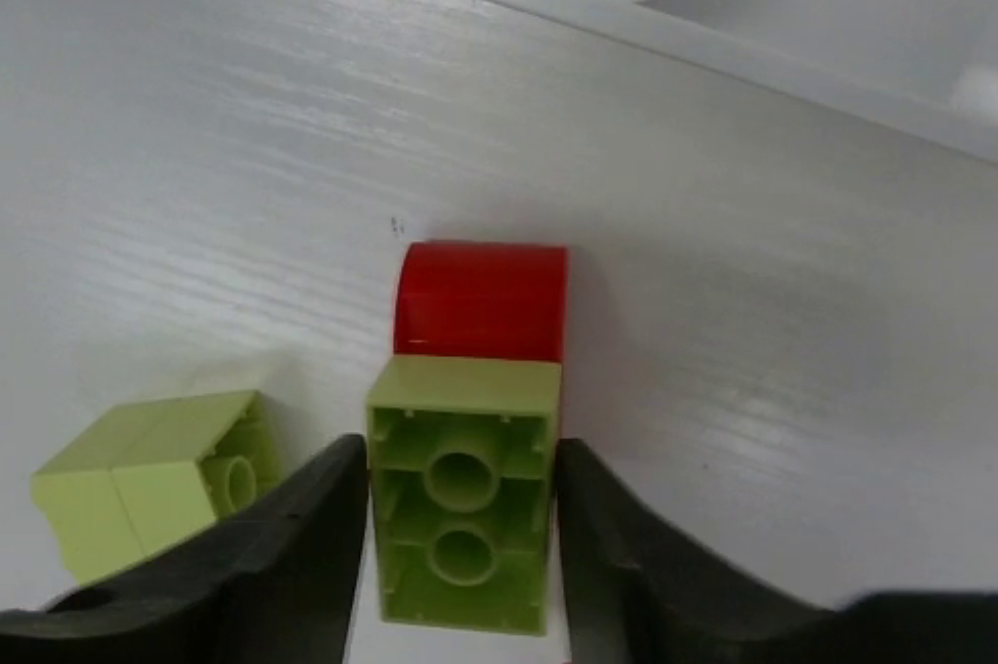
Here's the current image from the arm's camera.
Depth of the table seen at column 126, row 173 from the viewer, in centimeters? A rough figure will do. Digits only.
17
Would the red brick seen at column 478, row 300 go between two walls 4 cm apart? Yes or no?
yes
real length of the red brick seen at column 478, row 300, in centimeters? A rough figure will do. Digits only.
3
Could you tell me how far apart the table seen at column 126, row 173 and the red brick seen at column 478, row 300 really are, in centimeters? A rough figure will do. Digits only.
8
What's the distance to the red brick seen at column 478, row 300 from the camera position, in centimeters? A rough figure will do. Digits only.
15
